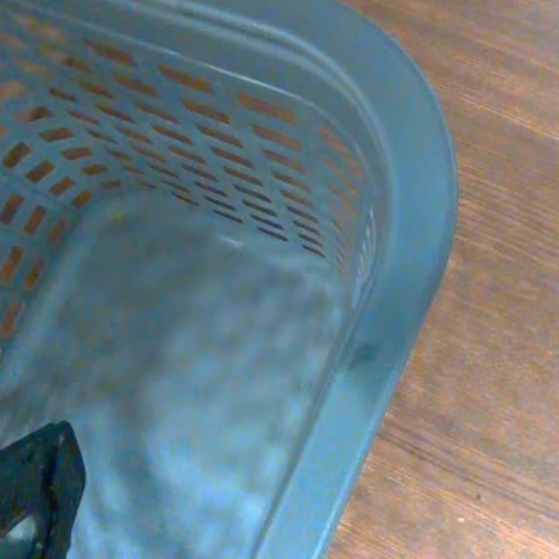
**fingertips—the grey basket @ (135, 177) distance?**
14.3 in

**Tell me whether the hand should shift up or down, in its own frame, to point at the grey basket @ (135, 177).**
down

